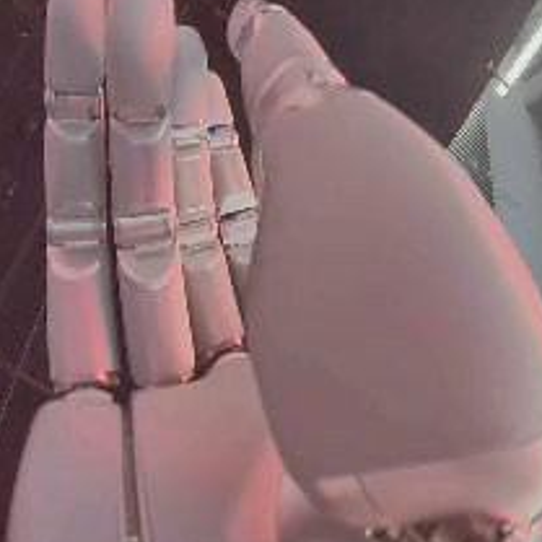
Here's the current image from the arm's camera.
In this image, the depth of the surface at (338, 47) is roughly 94.5 centimeters.
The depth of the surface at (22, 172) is 62.8 centimeters.
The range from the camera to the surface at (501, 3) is 82.2 centimeters.
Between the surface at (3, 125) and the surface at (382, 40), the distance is 103.7 centimeters.
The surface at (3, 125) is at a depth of 59.9 centimeters.
